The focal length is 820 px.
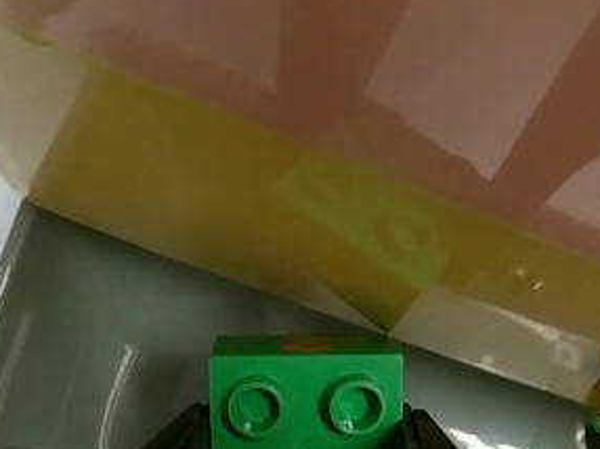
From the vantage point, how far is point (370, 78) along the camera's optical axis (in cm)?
7.3

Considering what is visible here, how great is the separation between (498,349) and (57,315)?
0.272 feet

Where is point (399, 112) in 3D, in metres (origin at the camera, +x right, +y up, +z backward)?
(0.009, 0.010, -0.077)

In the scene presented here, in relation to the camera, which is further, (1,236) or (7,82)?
(1,236)

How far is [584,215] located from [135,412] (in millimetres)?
108

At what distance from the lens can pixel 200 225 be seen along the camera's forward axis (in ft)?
0.420

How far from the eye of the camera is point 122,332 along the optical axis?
0.539 feet

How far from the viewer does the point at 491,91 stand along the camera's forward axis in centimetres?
6.9

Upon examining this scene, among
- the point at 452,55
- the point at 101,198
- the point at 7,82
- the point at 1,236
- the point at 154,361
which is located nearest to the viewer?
the point at 452,55

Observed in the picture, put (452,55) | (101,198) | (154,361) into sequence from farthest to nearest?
(154,361) > (101,198) > (452,55)

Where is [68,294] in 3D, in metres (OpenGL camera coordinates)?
(-0.044, -0.014, -0.160)

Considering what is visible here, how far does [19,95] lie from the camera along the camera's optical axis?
3.93 inches

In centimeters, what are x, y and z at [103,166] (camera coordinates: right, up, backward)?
(-2.7, 0.8, -11.5)

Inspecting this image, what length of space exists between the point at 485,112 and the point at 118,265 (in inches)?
4.29

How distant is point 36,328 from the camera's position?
156mm

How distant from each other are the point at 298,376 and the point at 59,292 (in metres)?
0.055

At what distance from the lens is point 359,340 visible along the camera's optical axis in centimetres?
14.2

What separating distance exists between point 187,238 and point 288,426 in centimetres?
3.5

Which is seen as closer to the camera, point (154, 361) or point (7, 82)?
point (7, 82)

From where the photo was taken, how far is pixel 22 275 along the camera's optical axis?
0.509 ft

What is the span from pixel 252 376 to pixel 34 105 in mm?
55

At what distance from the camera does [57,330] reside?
0.158m

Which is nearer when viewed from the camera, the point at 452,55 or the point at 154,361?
the point at 452,55
